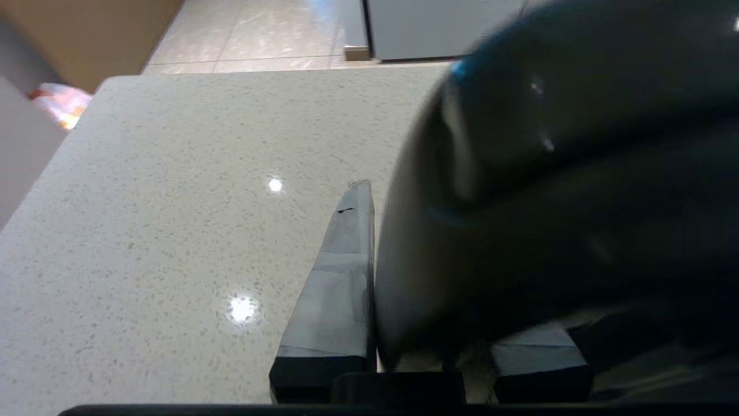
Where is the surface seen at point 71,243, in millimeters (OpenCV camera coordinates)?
(-285, 28, 350)

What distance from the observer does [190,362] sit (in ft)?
0.920

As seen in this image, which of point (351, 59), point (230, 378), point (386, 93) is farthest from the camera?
point (351, 59)

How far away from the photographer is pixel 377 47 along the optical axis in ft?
5.107

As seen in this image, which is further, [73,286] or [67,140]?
[67,140]

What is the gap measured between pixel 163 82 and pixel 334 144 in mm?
257

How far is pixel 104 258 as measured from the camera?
0.338m

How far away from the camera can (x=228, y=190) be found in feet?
1.194

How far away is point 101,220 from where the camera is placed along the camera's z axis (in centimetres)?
36.2

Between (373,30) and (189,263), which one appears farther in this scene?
(373,30)

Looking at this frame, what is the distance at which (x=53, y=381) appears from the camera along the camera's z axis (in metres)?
0.284

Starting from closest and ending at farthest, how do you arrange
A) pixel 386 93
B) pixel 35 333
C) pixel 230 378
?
pixel 230 378
pixel 35 333
pixel 386 93

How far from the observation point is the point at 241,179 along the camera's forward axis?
370mm

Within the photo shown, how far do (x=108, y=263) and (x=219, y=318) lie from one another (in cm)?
12.9

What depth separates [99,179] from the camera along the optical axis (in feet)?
1.281

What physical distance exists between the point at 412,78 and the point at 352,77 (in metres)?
0.070

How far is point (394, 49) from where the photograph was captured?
5.098 ft

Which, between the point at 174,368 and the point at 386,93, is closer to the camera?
the point at 174,368

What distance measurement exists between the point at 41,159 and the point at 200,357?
4.969 ft

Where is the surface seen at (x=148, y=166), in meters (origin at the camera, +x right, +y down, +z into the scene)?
(-0.235, -0.050, 0.393)

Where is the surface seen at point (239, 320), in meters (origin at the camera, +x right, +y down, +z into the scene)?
(-0.104, 0.084, 0.294)

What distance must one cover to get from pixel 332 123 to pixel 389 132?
0.208 feet

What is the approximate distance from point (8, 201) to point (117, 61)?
878 millimetres
